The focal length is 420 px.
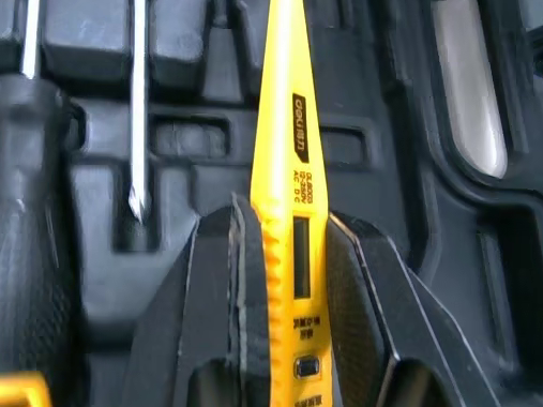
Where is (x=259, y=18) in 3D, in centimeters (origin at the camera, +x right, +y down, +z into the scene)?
(-0.4, -5.5, 12.6)

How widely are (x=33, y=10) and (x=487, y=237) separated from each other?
14.7cm

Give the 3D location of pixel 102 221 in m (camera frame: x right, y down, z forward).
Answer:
(-0.041, 0.004, 0.101)

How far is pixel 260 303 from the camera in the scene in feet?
0.210

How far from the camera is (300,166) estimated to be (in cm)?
9.9

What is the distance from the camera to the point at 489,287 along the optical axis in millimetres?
132

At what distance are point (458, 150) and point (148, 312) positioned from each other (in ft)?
0.385

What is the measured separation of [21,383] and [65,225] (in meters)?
0.036

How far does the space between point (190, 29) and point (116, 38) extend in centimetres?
2.1

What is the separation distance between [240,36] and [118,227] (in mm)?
67

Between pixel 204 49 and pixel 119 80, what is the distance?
25mm

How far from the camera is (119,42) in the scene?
0.113m

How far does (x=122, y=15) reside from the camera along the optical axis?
11.6cm

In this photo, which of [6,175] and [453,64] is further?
[453,64]

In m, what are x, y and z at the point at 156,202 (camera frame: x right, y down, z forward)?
(-0.030, 0.000, 0.108)

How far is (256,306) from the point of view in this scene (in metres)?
0.063

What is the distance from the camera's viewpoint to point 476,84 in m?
0.151

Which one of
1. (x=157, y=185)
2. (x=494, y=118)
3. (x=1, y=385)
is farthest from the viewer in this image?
(x=494, y=118)

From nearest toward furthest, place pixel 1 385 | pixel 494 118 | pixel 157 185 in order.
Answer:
1. pixel 1 385
2. pixel 157 185
3. pixel 494 118

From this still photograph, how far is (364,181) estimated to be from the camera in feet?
0.437

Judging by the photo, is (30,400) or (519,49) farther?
(519,49)

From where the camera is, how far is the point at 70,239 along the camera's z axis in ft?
0.323

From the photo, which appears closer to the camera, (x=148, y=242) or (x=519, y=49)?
(x=148, y=242)
